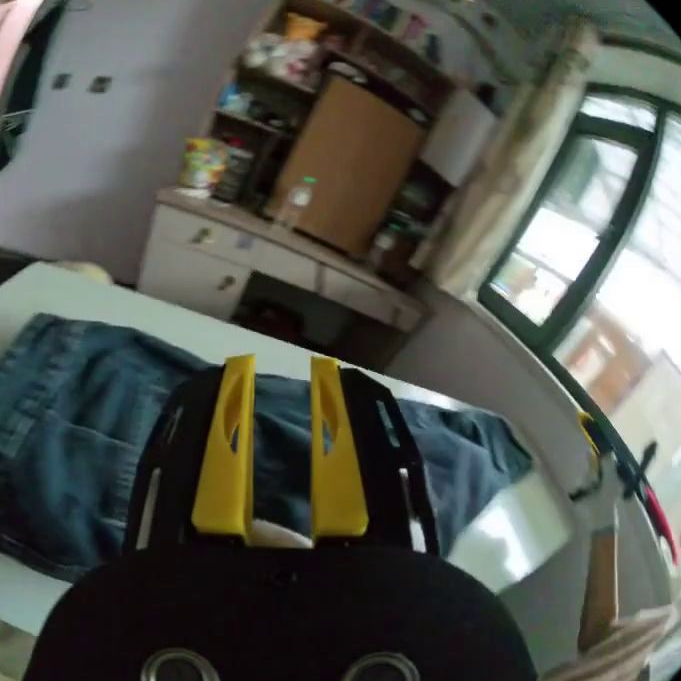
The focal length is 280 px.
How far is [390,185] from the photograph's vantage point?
1409 mm

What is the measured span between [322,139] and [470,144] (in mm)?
842

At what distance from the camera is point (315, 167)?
4.148 ft

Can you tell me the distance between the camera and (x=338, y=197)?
1372 millimetres

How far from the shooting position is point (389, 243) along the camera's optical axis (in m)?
1.512

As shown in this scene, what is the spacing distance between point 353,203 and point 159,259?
1.023 metres

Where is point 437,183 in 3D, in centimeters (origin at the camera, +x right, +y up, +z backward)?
(59.0, 91.0, -147.0)

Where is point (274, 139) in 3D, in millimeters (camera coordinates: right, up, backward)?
(-285, 997, -1157)

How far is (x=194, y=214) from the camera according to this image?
3.360 ft

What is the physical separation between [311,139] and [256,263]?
2.268ft

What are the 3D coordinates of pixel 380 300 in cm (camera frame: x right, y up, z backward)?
(22.6, 22.3, -156.6)

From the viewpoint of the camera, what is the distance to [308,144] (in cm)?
119.6

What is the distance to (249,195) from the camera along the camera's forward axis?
1.349m

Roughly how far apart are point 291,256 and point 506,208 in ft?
3.510

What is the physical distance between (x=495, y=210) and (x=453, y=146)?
46.3cm

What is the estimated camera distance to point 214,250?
3.786 feet

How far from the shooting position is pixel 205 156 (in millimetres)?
1098

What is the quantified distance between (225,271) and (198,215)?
11.73 inches
